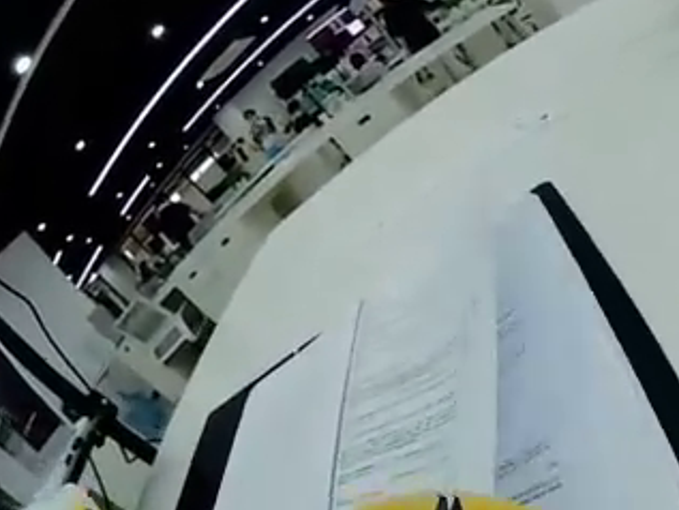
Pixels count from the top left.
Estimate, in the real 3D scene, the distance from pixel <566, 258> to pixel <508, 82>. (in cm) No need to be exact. 56 centimeters
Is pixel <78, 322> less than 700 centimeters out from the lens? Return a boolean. true
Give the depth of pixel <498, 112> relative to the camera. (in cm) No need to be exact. 60 centimeters
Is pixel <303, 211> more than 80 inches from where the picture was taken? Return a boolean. false
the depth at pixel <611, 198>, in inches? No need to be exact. 11 inches
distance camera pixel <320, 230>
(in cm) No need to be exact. 82 centimeters
